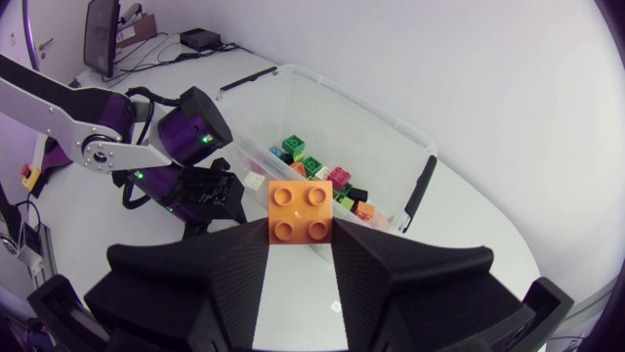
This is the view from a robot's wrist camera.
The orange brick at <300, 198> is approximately 0.029 metres in width.
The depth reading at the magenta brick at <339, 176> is 0.382 metres.
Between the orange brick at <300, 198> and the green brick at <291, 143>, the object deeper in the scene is the green brick.
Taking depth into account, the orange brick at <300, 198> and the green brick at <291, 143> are 0.326 metres apart.
